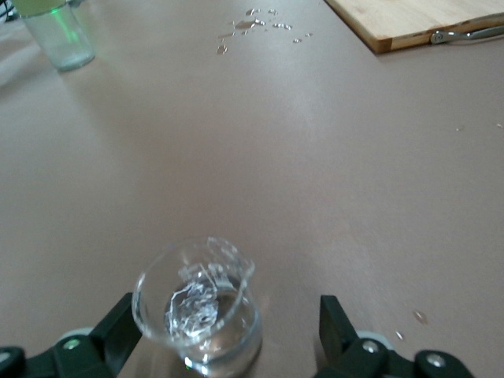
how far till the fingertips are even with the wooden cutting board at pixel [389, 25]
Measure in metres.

0.23 metres.

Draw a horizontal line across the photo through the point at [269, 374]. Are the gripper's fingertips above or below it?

Above.

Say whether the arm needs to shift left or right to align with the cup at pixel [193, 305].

Left.

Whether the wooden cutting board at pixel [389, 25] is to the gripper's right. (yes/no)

Yes.

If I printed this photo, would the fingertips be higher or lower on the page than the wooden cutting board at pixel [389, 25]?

Lower.

